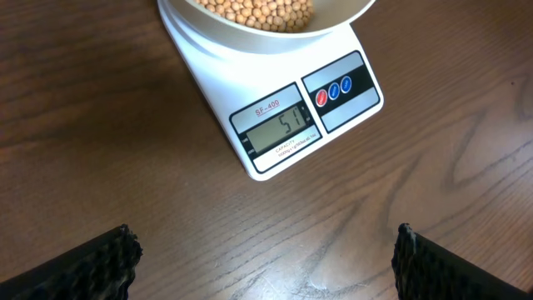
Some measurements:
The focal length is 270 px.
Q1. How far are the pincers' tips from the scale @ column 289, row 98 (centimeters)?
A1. The scale @ column 289, row 98 is 15.8 centimeters away.

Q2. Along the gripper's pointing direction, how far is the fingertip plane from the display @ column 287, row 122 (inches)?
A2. The display @ column 287, row 122 is 5.8 inches ahead.

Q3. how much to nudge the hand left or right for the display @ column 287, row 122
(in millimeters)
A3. 17 millimeters to the right.

